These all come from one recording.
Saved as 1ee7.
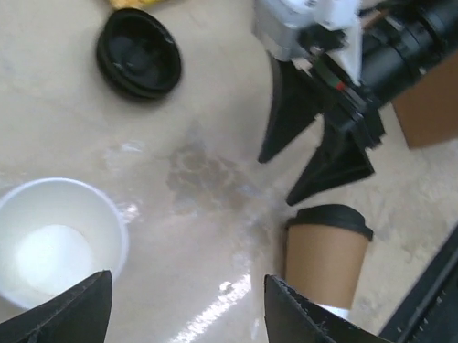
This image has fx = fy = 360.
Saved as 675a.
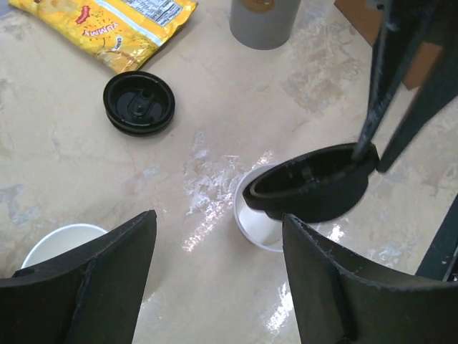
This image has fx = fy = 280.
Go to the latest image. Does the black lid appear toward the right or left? Left
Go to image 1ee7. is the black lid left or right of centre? Left
